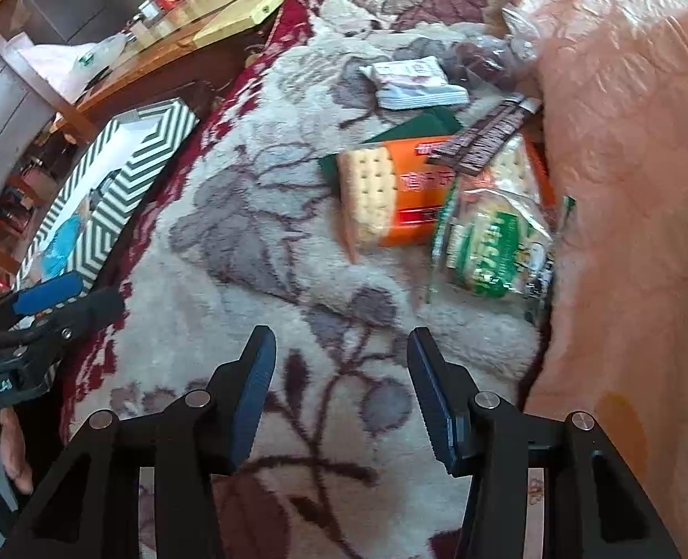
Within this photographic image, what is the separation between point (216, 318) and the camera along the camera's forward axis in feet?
0.654

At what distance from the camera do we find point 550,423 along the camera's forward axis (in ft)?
0.232

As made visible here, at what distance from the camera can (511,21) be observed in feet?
0.564

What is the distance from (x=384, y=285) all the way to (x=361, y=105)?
0.155 metres

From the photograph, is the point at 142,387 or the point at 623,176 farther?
the point at 142,387

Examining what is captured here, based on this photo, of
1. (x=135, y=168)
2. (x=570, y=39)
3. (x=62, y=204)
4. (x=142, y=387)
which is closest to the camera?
(x=570, y=39)

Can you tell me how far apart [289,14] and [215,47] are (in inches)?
9.72

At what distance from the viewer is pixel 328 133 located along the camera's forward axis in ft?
0.760

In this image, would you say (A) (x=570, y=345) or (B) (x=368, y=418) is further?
(B) (x=368, y=418)

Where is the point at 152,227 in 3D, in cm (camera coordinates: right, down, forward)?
(-16.8, -4.3, 26.0)

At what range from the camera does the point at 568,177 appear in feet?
0.474

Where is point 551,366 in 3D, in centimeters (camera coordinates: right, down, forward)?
(9.5, 4.1, 13.0)

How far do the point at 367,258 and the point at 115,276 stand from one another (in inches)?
10.10

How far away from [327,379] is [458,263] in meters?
0.085

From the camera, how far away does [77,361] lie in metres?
0.253

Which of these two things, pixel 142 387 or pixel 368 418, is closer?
pixel 368 418

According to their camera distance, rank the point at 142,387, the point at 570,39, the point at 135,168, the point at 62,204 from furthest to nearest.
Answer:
1. the point at 62,204
2. the point at 135,168
3. the point at 142,387
4. the point at 570,39

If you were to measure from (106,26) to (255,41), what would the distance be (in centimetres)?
256.6

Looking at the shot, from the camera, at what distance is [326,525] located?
0.450ft

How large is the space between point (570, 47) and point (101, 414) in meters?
0.282

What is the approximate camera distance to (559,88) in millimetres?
146

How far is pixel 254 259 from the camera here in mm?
191

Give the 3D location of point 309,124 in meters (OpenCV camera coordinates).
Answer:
(-0.027, -0.121, 0.245)
